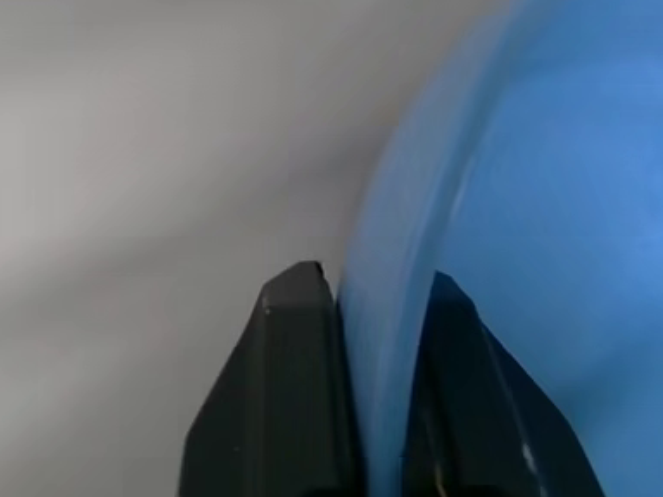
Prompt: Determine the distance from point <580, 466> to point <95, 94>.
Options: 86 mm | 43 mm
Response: 86 mm

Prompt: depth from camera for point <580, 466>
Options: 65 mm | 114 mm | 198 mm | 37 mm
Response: 65 mm

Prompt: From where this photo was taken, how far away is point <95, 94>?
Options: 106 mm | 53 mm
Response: 106 mm

